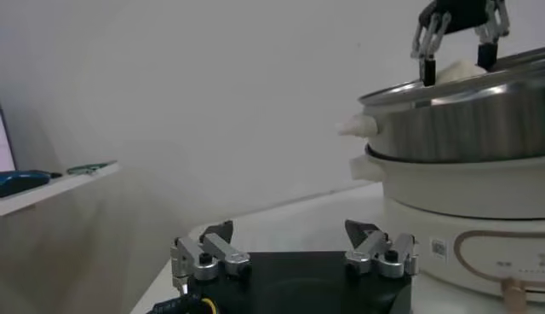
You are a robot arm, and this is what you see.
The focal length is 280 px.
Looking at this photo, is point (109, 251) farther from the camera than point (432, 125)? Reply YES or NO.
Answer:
YES
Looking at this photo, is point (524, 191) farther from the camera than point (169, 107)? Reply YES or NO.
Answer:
NO
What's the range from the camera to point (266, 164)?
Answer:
687mm
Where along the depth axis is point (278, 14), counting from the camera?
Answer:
623mm
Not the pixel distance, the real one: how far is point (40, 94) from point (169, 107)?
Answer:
332mm
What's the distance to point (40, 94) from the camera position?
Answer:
693mm
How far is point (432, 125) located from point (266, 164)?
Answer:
460mm
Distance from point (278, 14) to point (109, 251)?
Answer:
749mm
